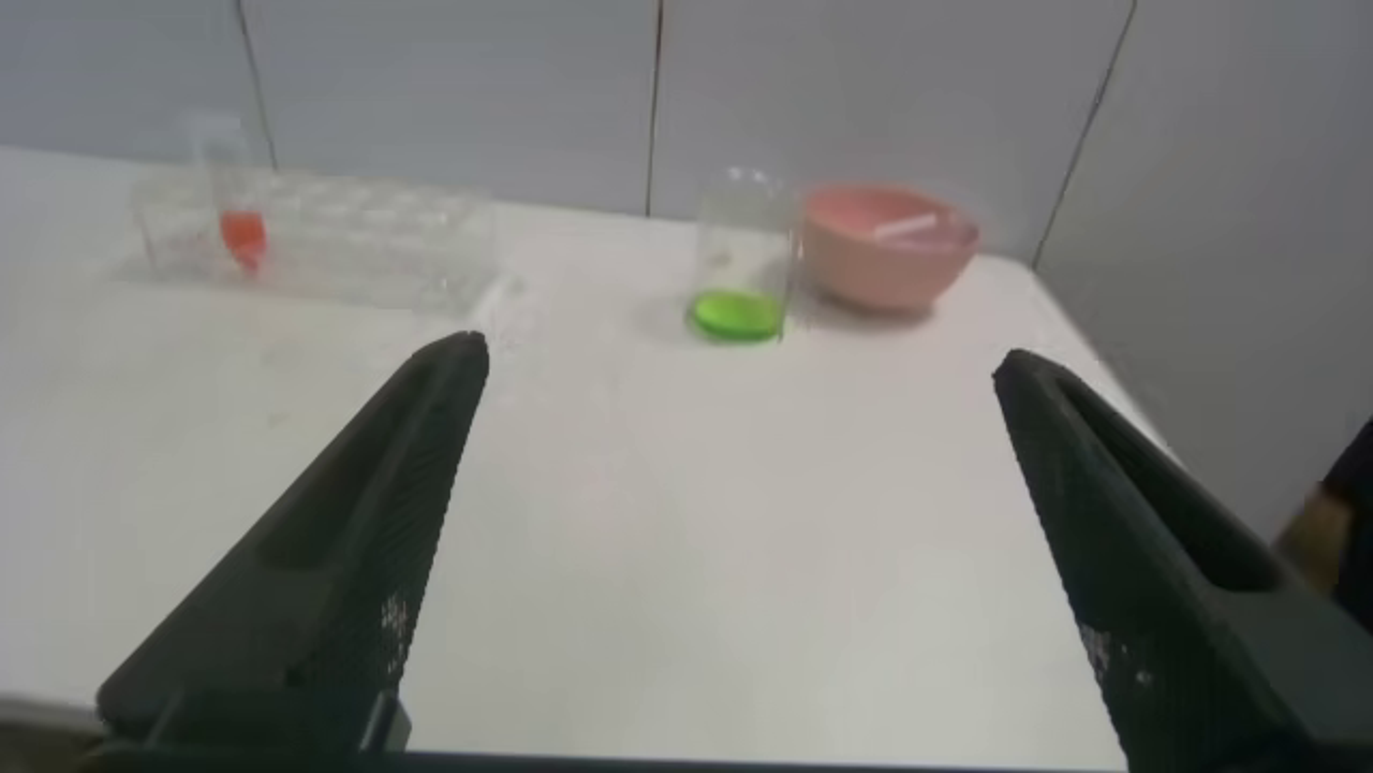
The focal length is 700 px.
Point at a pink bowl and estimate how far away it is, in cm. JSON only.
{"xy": [889, 275], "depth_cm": 52.3}
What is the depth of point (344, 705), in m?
0.07
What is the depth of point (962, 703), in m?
0.28
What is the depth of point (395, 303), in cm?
52.7
